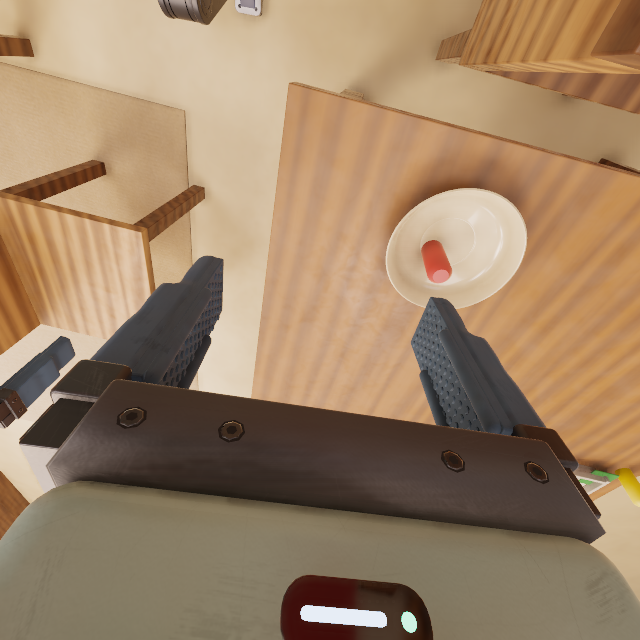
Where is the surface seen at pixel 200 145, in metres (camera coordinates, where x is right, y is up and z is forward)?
(-0.421, 0.615, 1.132)

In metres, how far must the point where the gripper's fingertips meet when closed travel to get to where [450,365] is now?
0.06

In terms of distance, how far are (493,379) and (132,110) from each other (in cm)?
140.0

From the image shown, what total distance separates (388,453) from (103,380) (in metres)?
0.07

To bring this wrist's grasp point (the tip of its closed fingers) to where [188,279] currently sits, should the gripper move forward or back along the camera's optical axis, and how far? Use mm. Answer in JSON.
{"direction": "back", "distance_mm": 33}

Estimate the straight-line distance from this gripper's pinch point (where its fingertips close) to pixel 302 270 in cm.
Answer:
39.4

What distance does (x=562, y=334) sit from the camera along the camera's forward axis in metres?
0.55

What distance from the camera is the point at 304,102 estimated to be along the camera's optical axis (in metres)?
0.39

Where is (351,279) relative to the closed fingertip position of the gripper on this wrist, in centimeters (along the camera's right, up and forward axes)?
(5.1, 6.0, 38.5)

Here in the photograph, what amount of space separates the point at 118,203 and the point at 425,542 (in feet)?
5.19

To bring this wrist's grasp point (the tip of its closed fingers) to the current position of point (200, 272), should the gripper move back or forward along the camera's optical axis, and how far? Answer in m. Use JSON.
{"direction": "back", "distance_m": 0.028}

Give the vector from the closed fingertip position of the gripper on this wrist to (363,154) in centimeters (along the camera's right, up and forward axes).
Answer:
(5.5, 20.9, 26.7)

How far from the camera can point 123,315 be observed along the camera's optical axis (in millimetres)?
1048

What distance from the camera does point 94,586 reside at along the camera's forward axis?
3.8cm

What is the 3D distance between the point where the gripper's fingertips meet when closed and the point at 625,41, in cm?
24.3

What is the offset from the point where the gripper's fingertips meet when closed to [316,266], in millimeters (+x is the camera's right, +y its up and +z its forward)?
(-8, 80, 378)

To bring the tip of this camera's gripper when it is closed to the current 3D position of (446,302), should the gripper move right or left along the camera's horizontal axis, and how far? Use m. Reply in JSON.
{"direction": "right", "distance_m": 0.055}

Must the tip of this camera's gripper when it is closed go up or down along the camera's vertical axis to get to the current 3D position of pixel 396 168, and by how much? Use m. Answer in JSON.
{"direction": "up", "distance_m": 0.193}

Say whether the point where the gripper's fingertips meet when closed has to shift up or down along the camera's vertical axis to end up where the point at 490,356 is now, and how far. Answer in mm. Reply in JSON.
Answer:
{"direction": "down", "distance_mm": 21}

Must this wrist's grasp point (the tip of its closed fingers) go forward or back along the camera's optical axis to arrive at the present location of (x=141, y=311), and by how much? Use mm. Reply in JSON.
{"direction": "back", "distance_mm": 54}
